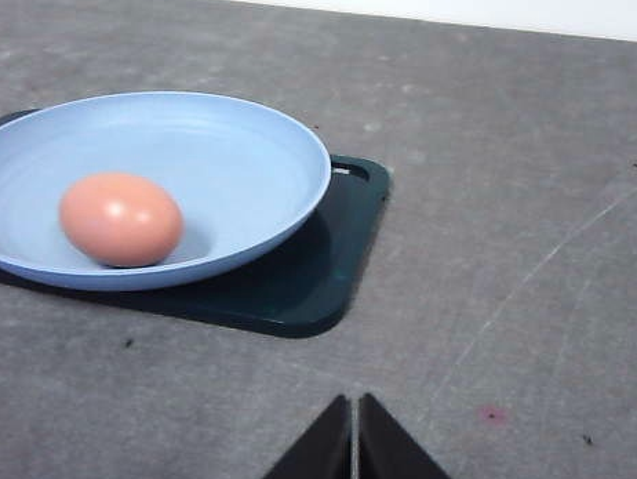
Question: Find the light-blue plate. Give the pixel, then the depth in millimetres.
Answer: column 232, row 162, 391 mm

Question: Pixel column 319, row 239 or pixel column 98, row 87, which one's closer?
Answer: pixel column 319, row 239

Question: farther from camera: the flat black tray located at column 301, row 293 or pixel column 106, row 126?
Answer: pixel column 106, row 126

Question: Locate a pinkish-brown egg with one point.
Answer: column 122, row 220

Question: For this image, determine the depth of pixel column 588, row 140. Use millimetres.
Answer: 461 mm

